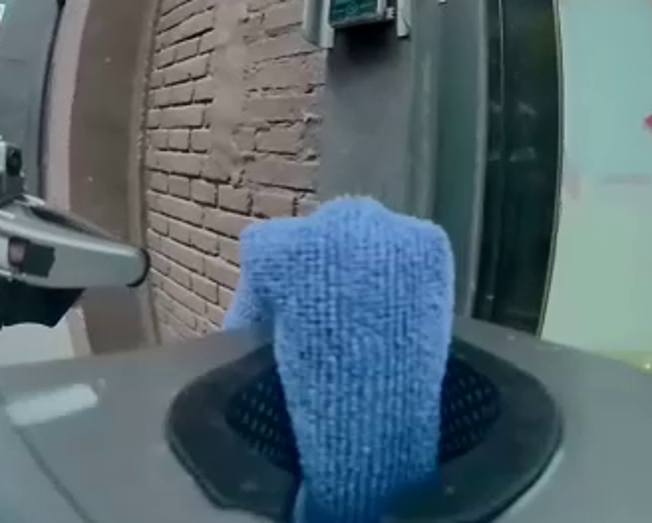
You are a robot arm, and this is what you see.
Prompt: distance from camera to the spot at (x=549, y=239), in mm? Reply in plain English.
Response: Seen from the camera, the spot at (x=549, y=239) lies at a depth of 392 mm.

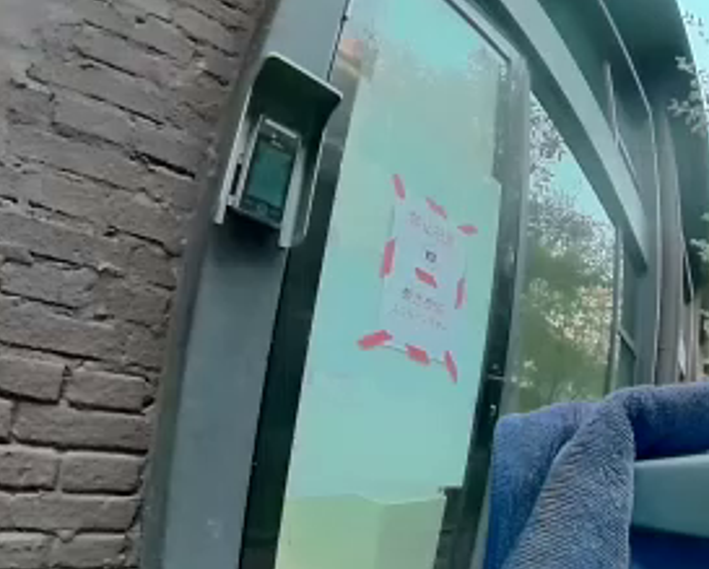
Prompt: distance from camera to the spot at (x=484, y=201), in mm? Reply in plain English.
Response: Seen from the camera, the spot at (x=484, y=201) lies at a depth of 1315 mm.

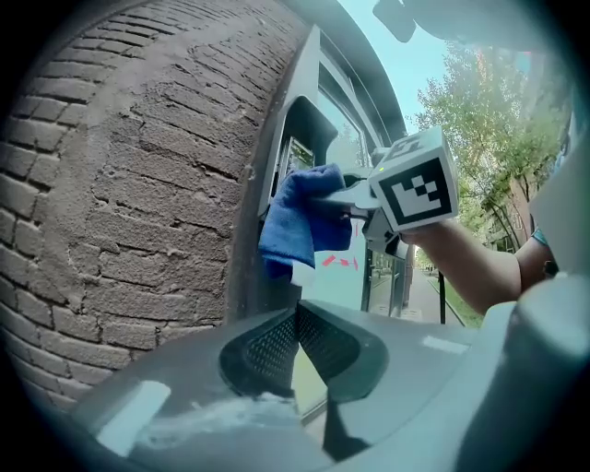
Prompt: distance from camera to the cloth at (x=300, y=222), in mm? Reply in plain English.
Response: Seen from the camera, the cloth at (x=300, y=222) lies at a depth of 181 mm.

